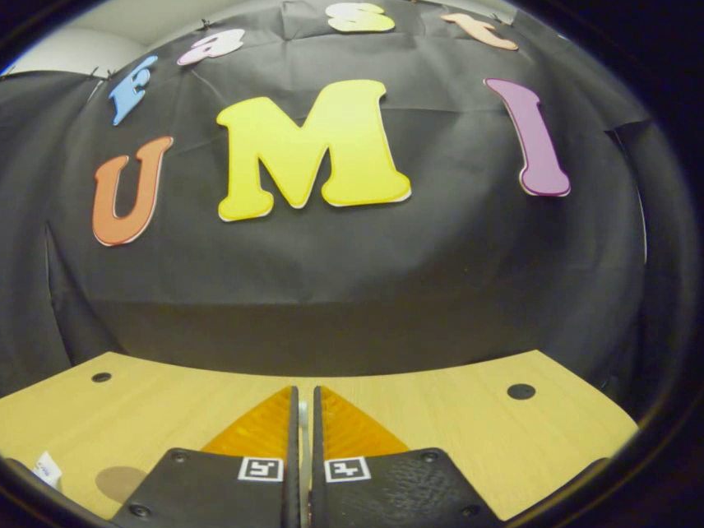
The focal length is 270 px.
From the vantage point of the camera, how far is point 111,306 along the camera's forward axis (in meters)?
0.435

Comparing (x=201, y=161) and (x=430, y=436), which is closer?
(x=430, y=436)

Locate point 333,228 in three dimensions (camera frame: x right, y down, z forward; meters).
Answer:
(-0.030, -0.068, 0.438)

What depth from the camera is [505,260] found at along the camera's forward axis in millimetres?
412

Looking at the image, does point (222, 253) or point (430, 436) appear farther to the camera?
point (222, 253)

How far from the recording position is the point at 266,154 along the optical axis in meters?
0.440

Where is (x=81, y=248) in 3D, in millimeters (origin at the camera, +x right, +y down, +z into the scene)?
(-742, -65, 436)

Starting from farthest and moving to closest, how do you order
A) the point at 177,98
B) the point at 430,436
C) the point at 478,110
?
the point at 177,98 > the point at 478,110 > the point at 430,436

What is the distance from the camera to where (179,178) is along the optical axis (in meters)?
0.444

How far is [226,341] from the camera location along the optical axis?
44.2 cm

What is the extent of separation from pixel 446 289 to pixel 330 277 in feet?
0.658

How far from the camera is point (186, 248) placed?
43.9 cm

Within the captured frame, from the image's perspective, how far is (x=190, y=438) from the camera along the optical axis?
0.231 meters

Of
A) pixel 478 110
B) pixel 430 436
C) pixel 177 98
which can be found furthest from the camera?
pixel 177 98

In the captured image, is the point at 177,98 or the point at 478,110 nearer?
the point at 478,110

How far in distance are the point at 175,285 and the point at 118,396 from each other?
291 mm

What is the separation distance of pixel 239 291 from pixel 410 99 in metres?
0.534

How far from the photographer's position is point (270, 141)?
43.8 centimetres

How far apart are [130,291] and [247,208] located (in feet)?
1.179

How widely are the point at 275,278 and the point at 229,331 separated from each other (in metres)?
0.151

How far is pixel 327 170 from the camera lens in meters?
0.437

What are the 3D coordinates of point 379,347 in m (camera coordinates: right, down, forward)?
(0.053, 0.166, 0.444)

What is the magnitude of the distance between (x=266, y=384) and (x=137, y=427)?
258 millimetres
